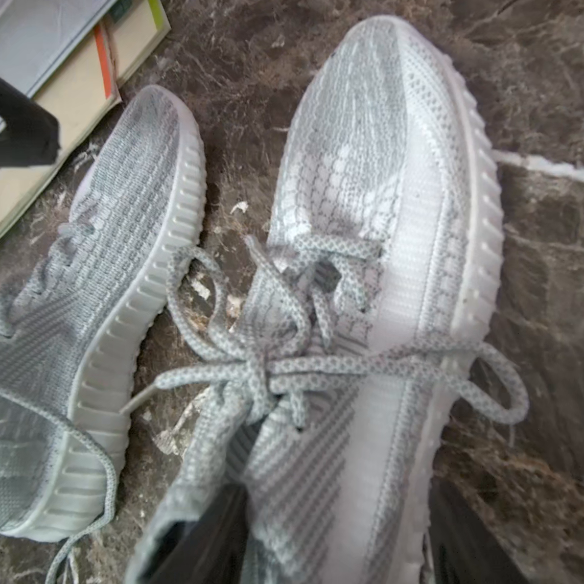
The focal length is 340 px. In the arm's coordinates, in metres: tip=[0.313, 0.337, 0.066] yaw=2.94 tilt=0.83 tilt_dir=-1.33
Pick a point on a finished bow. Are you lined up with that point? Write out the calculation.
Finished bow: pixel (265, 371)
Going straight down, the gripper lands at: (335, 503)
Gap right in the picture ~ -0.013 m
Gap up in the picture ~ 0.033 m
Picture right, in the arm's axes = (cos(yaw), sin(yaw)) = (cos(2.94), sin(2.94)) = (-0.980, 0.200)
Picture up, in the arm's axes = (-sin(yaw), cos(yaw)) = (-0.200, -0.980)
Move = gap right * picture right + gap up * picture up = -0.013 * (-0.980, 0.200) + 0.033 * (-0.200, -0.980) = (0.006, -0.035) m
Target = tip + move = (0.313, 0.337) + (0.006, -0.035) = (0.319, 0.302) m
Distance to move = sqrt(0.006**2 + (-0.035)**2) = 0.036 m
Lined up (within 0.02 m)? 0.036 >= 0.02, so no
